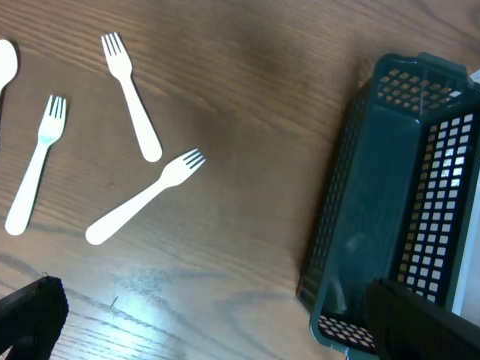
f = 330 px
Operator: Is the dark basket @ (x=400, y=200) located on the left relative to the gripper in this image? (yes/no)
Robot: no
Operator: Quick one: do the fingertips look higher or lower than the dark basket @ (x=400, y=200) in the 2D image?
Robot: The fingertips are lower in the 2D image.
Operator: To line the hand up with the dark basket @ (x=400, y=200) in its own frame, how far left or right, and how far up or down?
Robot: It's 9.2 in right and 5.0 in down.
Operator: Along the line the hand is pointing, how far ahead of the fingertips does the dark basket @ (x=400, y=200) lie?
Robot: 10.9 in along the approach axis.
